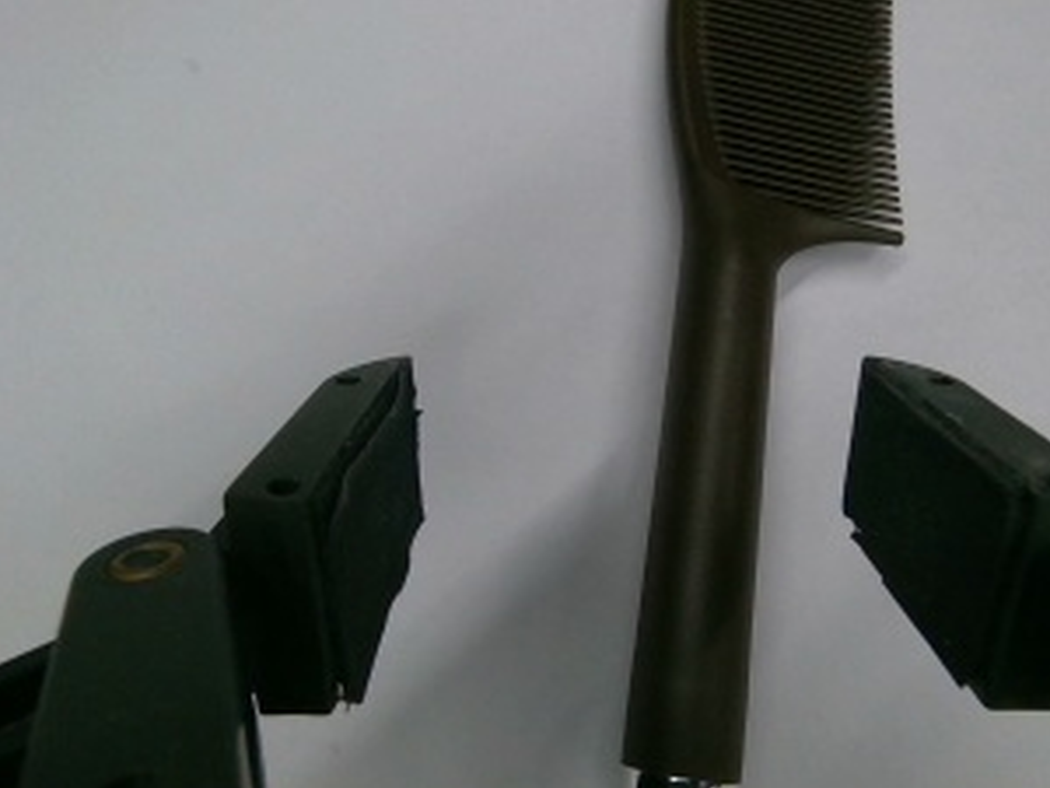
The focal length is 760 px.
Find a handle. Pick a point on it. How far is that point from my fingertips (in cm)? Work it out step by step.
Where the fingertips would meet: pixel (656, 427), depth ≈ 11.2 cm
Handle: pixel (687, 684), depth ≈ 11.8 cm
Ahead = object depth - fingertip depth = 11.8 - 11.2 = 0.6 cm
Right of the fingertips ≈ 0.6 cm
Down from the fingertips ≈ 4.0 cm
Straight-line distance = √(ahead² + right² + down²) = √(0.6² + 0.6² + 4.0²) = 4.1 cm
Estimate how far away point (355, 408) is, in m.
0.088
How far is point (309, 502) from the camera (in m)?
0.071
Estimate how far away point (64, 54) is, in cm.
16.2
